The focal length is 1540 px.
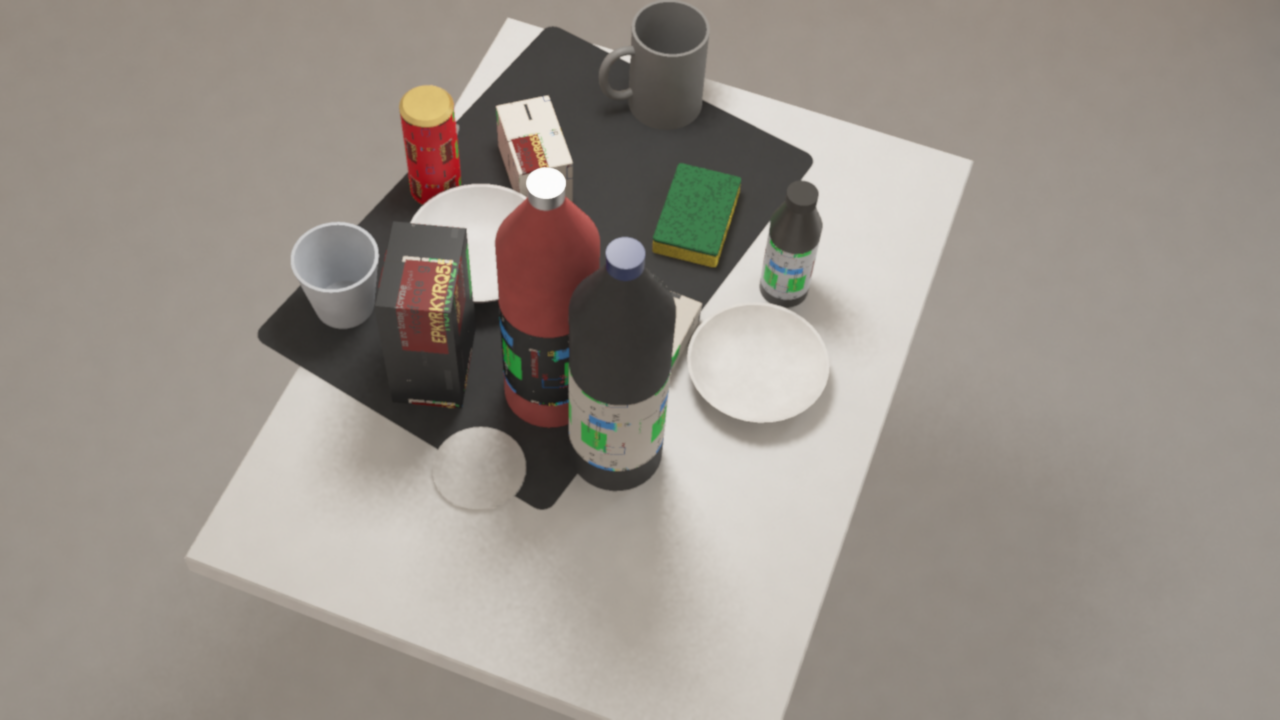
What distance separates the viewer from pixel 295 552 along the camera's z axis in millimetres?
1380

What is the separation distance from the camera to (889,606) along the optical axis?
7.050 feet

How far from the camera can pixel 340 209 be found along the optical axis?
97.83 inches

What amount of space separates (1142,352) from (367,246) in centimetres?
138.9

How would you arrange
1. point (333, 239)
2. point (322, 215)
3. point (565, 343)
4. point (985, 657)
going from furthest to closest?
1. point (322, 215)
2. point (985, 657)
3. point (333, 239)
4. point (565, 343)

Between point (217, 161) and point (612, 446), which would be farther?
point (217, 161)

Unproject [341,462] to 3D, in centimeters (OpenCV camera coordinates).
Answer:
(-27.7, 9.5, 143.1)

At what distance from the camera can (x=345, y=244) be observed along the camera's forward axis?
1.50 meters

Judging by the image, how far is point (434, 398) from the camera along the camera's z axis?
1453 millimetres

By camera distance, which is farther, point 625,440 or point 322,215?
point 322,215

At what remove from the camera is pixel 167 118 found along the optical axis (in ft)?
8.44

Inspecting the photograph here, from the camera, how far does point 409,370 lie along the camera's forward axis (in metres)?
1.41

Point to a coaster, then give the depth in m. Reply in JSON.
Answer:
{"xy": [479, 469], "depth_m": 1.427}

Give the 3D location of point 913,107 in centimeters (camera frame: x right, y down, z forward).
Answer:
(47.0, -43.4, 264.9)

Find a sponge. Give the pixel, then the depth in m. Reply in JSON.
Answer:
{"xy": [696, 215], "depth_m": 1.570}

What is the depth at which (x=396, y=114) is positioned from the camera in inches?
102.24

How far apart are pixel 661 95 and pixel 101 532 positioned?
1085 millimetres

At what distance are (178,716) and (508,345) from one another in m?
0.95

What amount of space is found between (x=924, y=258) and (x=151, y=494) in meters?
1.20
